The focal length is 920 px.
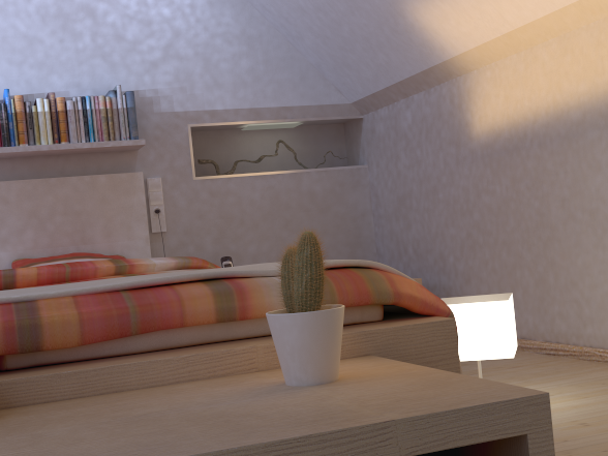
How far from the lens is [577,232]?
350cm

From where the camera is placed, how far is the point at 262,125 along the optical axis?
5147 millimetres

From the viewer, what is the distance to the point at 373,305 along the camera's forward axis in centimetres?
209

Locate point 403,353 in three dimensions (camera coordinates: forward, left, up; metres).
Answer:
(1.96, -0.21, -0.27)

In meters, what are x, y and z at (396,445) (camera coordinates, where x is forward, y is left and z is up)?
(1.24, -0.13, -0.30)

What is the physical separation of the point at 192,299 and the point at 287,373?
37 centimetres

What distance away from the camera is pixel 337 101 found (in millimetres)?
5221

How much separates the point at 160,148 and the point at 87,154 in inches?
15.1

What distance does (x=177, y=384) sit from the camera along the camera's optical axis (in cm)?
179

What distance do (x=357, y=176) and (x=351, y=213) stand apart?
0.22 m

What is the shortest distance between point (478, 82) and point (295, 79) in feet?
4.46

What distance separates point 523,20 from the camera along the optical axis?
3571 millimetres

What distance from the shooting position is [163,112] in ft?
16.0

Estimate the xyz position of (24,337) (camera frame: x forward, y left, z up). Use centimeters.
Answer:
(178, 54, -21)

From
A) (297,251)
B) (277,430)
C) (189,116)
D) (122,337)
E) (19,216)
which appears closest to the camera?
(277,430)

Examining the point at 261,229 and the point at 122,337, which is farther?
the point at 261,229

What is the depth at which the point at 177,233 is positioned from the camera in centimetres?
488

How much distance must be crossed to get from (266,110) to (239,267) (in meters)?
2.75

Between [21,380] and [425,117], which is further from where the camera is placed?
[425,117]

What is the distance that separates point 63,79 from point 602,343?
2.94 meters

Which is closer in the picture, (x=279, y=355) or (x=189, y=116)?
(x=279, y=355)

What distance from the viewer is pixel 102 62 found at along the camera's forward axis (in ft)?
15.7

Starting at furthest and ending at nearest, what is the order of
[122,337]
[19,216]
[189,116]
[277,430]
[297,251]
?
[189,116]
[19,216]
[122,337]
[297,251]
[277,430]
